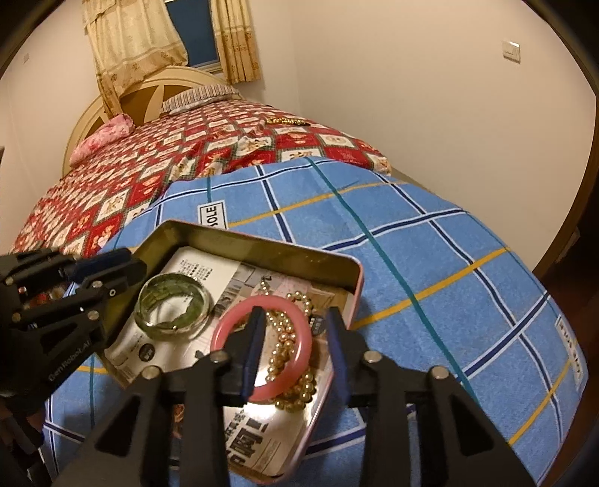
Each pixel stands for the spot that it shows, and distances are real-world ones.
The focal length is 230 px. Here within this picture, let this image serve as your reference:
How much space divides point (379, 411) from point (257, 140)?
0.501 m

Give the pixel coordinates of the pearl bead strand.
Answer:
[307,386]

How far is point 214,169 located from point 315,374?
36.8 centimetres

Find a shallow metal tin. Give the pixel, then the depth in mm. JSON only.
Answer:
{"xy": [262, 250], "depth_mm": 186}

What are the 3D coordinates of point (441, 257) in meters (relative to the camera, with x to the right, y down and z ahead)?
(0.142, 0.002, 0.185)

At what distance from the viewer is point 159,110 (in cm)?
148.0

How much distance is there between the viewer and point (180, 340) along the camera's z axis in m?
0.166

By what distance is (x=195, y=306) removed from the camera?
0.576 ft

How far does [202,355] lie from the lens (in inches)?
6.18

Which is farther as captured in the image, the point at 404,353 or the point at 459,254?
the point at 459,254

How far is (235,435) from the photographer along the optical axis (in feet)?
0.363

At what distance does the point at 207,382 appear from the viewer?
61mm

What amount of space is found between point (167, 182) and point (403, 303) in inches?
16.76

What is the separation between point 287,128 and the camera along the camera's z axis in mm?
534

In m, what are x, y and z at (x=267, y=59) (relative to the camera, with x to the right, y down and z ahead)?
(-0.235, -1.880, 1.583)

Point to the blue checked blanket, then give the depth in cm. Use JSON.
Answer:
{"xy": [431, 270], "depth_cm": 18.0}

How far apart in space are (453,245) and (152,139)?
115.9 cm

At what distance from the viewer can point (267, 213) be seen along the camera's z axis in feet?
0.871

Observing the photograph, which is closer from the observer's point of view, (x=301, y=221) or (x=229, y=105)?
(x=301, y=221)

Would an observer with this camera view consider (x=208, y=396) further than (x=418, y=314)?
No
